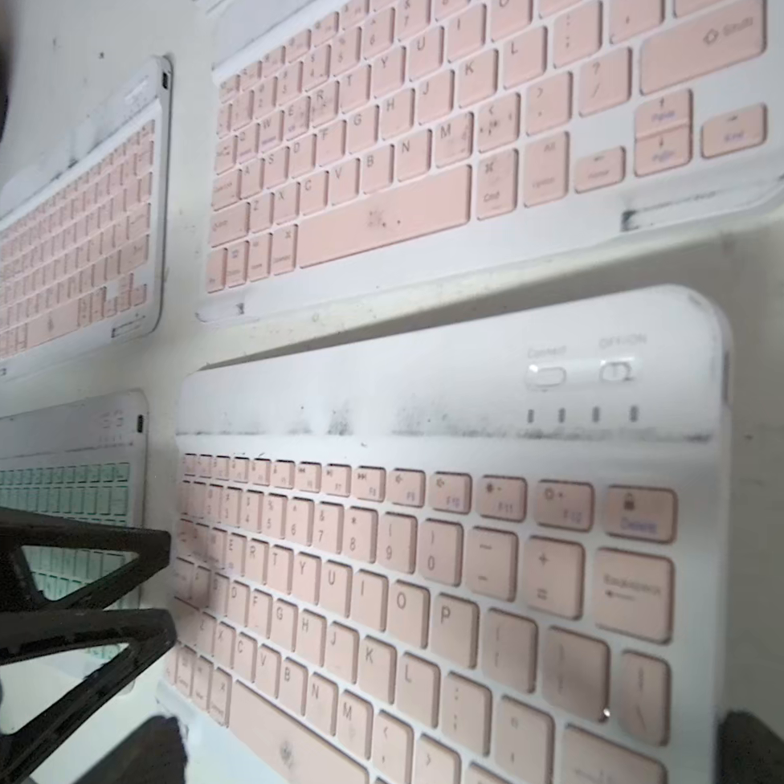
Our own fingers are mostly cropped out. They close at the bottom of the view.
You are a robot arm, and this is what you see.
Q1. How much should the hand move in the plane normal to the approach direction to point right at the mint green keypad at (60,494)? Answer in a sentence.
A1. Move 0.241 m to the left and 0.092 m down.

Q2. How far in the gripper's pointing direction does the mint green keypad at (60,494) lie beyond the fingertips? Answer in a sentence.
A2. I'd say 0.220 m.

